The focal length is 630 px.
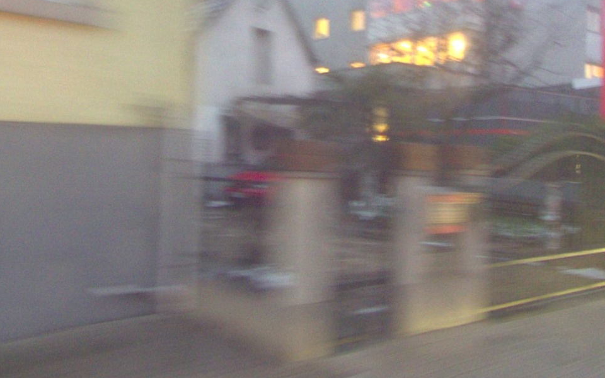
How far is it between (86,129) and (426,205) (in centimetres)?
286

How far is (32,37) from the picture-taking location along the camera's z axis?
178 inches

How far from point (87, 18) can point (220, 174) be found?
163 centimetres

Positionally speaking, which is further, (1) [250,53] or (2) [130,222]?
(1) [250,53]

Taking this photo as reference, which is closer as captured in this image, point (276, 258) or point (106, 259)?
point (106, 259)

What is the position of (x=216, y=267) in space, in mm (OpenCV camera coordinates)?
(-1087, 941, 7812)

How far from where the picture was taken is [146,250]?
526 cm

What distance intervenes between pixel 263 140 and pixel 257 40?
9.49ft

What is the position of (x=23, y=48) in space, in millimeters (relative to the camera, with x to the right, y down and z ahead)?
(-2069, -998, 4486)

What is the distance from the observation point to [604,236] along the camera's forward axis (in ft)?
30.3

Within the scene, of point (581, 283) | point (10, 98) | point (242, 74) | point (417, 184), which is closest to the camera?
point (10, 98)

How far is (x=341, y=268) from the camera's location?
8357 mm

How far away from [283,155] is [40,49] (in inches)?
78.8

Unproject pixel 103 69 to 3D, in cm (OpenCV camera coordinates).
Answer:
(-163, -93, 496)

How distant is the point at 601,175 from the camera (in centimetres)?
928

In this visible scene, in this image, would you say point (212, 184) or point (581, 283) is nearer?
point (212, 184)

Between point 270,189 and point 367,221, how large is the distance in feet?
3.05

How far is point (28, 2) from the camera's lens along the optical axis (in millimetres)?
4404

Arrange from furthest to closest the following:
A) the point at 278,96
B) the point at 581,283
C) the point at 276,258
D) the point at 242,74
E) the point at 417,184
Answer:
the point at 242,74 > the point at 278,96 > the point at 276,258 > the point at 581,283 > the point at 417,184

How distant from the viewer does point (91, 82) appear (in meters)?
4.89

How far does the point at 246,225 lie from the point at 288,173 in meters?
0.70

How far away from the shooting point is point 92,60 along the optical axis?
4885 mm

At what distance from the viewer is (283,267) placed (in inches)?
303
